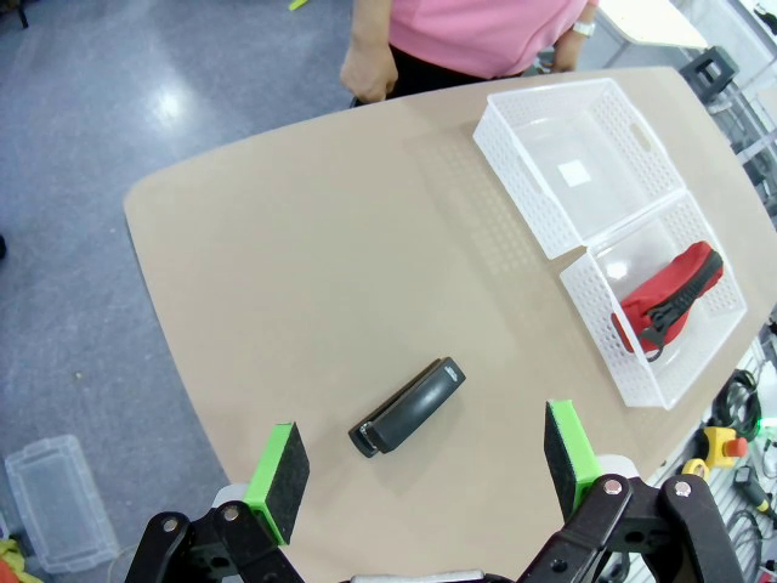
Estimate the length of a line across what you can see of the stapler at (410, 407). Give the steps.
Real size ≈ 12.1 cm
Edge pixels: (359, 450), (459, 368)
Size in the image = √((459 - 359)² + (450 - 368)²) = 129 px
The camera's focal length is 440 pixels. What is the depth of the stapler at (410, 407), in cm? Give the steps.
Depth = focal length × real size / size in the image = 440 × 12.1 / 129 = 41.3 cm
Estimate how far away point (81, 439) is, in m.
1.03
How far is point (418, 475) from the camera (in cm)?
40.9
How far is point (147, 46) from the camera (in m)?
1.52
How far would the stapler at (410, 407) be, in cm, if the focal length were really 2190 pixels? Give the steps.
Depth = focal length × real size / size in the image = 2190 × 12.1 / 129 = 205.4 cm
